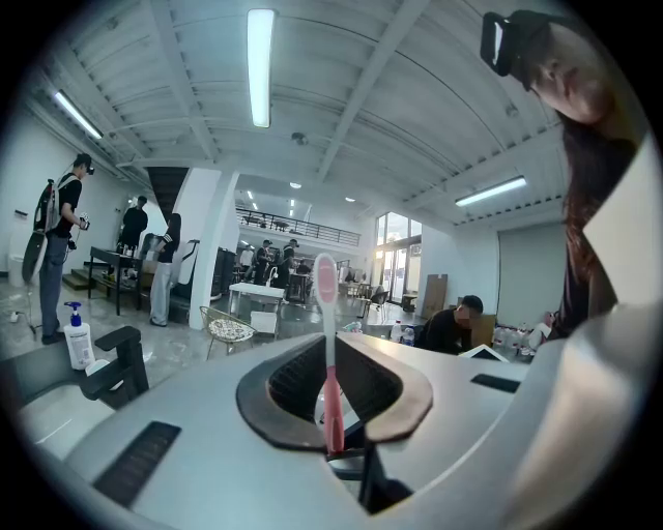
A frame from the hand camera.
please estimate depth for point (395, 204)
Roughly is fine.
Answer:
About 294 cm.
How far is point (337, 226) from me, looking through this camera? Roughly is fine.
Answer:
Estimated at 486 cm.
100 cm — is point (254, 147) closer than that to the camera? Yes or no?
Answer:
no
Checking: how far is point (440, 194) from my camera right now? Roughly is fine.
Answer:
Maybe 220 cm.
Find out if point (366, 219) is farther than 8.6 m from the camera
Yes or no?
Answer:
no
